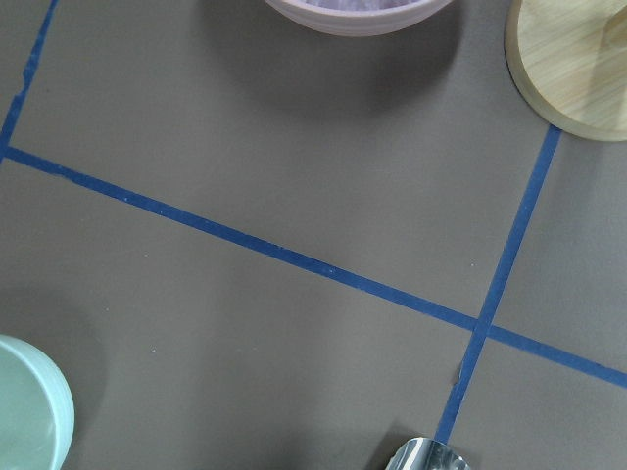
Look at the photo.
From where this photo was taken, how far away is point (34, 133)? Tell me briefly. -> From the lens, point (34, 133) is about 36.1 cm away.
Measure how far point (104, 46) and point (70, 96) are from each other. Tell me briefly. -> Point (70, 96) lies at a distance from point (104, 46) of about 4.8 cm.
Can you measure point (48, 148) to point (474, 412)? Tell me briefly. -> The distance separating point (48, 148) and point (474, 412) is roughly 38.6 cm.
Point (104, 46) — depth? Tell me briefly. -> Looking through the camera, point (104, 46) is about 36.0 cm away.
What's the depth to point (474, 412)? Tell me briefly. -> Seen from the camera, point (474, 412) lies at a depth of 33.2 cm.
Camera distance of point (167, 155)? Tell me briefly. -> Along the camera's viewing axis, point (167, 155) is 35.3 cm out.
Estimate depth: point (70, 96). Tell me briefly. -> Point (70, 96) has a depth from the camera of 36.0 cm.
Let me know the depth of point (48, 148). Tell me briefly. -> The range from the camera to point (48, 148) is 36.0 cm.
